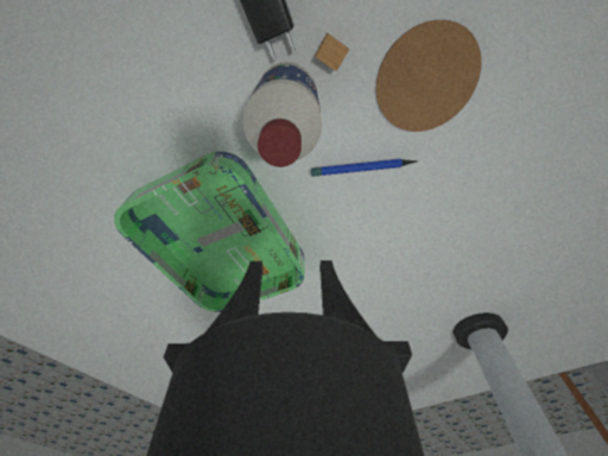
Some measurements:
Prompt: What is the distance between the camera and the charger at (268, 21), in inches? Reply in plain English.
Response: The depth of the charger at (268, 21) is 10 inches.

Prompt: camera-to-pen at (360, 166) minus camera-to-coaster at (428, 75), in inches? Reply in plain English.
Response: How much farther the pen at (360, 166) is than the coaster at (428, 75) from the camera: 2 inches.

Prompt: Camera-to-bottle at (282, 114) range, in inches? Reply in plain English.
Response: The photo places the bottle at (282, 114) at a depth of 8 inches.

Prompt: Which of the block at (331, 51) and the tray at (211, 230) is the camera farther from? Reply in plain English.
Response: Ranking the block at (331, 51) and the tray at (211, 230) by depth, the farther comes out as the tray.

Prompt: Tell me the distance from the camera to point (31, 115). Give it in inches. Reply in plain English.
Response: The photo places point (31, 115) at a depth of 13 inches.

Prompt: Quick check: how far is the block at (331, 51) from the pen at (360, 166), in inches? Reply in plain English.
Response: The straight-line distance between the block at (331, 51) and the pen at (360, 166) is 5 inches.

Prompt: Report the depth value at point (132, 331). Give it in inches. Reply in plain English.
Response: Relative to the camera, point (132, 331) sits at a depth of 22 inches.

